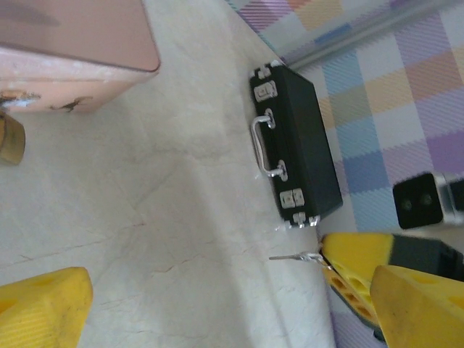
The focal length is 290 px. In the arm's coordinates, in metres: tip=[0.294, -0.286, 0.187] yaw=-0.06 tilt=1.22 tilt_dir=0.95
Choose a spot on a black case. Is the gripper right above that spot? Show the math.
Black case: at (288, 119)
Where the gripper would land: (11, 300)
Gap right in the image ≈ 0.305 m
Gap up in the image ≈ 0.294 m
Image right, in the arm's axes = (cos(yaw), sin(yaw)) = (cos(-0.06), sin(-0.06)) = (0.998, -0.060)
Image up, in the arm's axes = (-sin(yaw), cos(yaw)) = (0.060, 0.998)
Move = gap right × image right + gap up × image up = 0.305 × (0.998, -0.060) + 0.294 × (0.060, 0.998) = (0.322, 0.275) m
Goal = tip + move = (0.294, -0.286) + (0.322, 0.275) = (0.616, -0.011) m
Distance to move = √(0.322² + 0.275²) = 0.423 m
Lined up (within 0.02 m)? 0.423 ≥ 0.02, so no
